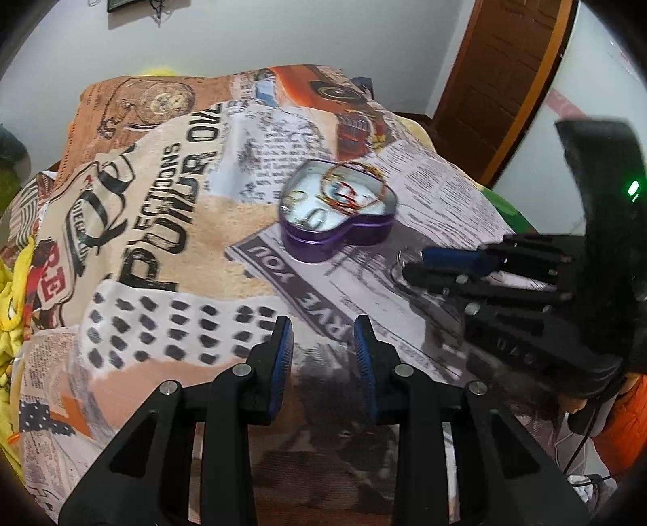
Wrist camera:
A grasp on the tin at (337,238) requires a jaw opening of about 9.3cm.
